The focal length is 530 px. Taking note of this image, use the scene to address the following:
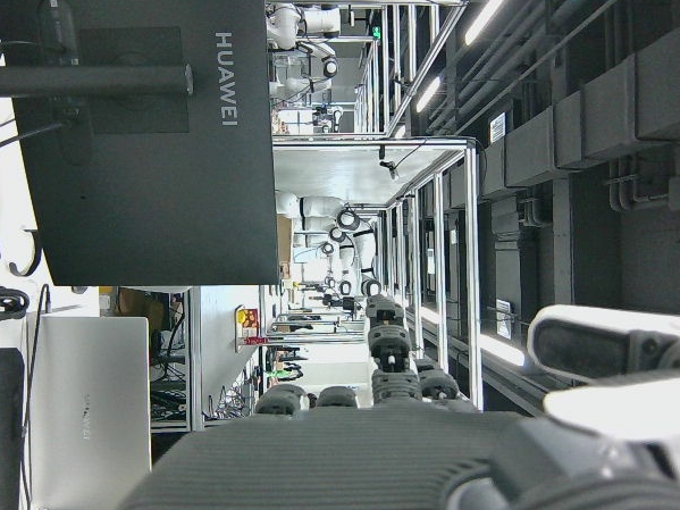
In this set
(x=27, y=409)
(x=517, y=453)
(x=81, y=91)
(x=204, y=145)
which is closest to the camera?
(x=517, y=453)

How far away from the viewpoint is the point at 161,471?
0.08m

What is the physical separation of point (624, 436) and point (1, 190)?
2.773 ft

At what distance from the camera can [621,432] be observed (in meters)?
0.08

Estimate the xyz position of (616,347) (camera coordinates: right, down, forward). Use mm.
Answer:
(77, 26, 147)

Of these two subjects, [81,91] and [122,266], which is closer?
[81,91]

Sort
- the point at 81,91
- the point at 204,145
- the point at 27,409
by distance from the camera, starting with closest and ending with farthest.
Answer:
the point at 81,91 < the point at 204,145 < the point at 27,409

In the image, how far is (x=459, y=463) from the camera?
0.08 m

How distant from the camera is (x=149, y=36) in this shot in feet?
2.04

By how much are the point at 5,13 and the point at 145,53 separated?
0.559 ft

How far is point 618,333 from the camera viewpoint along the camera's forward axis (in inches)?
5.82

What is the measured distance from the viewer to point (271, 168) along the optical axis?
65.9 centimetres

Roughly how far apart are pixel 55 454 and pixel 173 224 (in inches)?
16.62

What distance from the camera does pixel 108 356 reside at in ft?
2.57

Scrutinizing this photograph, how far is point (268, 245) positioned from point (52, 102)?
31.4 cm

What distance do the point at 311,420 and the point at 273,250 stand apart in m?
0.60

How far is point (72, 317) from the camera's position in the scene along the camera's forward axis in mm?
788

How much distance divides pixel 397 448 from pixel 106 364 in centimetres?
79.6

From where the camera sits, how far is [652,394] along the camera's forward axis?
0.318 feet

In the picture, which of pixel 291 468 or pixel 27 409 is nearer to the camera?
pixel 291 468

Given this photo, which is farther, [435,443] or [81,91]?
[81,91]

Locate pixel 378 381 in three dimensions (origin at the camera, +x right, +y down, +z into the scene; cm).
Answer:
(1.4, 4.6, 19.3)

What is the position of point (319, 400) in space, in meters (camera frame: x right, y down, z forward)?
(-0.006, 0.045, 0.164)
